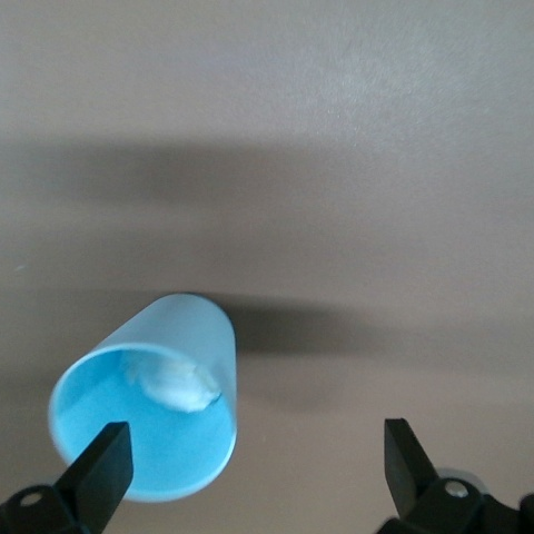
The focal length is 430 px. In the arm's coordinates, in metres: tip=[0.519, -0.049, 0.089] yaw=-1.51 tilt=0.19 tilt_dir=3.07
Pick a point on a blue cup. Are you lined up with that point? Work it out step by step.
Blue cup: at (159, 375)
Spot straight below the gripper: (270, 325)
Offset right in the picture ≈ -0.061 m
Offset up in the picture ≈ -0.021 m
Picture right, in the arm's axes = (cos(yaw), sin(yaw)) = (cos(-1.51), sin(-1.51)) = (0.061, -0.998)
Picture up, in the arm's axes = (-sin(yaw), cos(yaw)) = (0.998, 0.061)
Move = offset right · picture right + offset up · picture up = -0.061 · (0.061, -0.998) + (-0.021) · (0.998, 0.061) = (-0.025, 0.060) m
Goal = tip + move = (0.519, -0.049) + (-0.025, 0.060) = (0.494, 0.011) m
Length of the move = √((-0.025)² + 0.060²) = 0.065 m
Lined up (within 0.02 m)? 0.065 ≥ 0.02, so no
